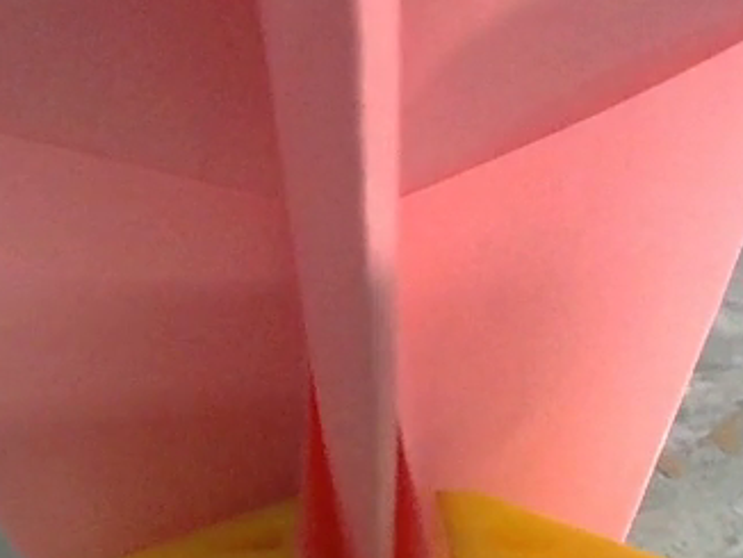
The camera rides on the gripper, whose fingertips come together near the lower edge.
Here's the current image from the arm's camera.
Moving straight along its axis, the tool tip reaches the level of the pointed paper plane @ x=42, y=1 after one centimetre.
The end effector points straight at the pointed paper plane @ x=42, y=1 after shifting three centimetres to the left and five centimetres up.
